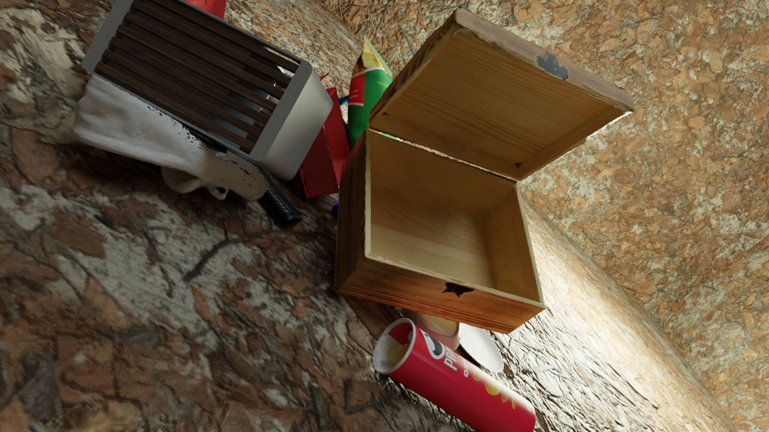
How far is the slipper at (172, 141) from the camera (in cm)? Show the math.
Edge pixels: (78, 101), (258, 199)
True span parallel to the image plane: about 22.3 cm
Apparent span = sqrt((258 - 78)^2 + (199 - 101)^2) = 205 px
Focal length: about 550 px
Distance = focal length * true span / apparent span = 550 * 22.3 / 205 = 59.8 cm
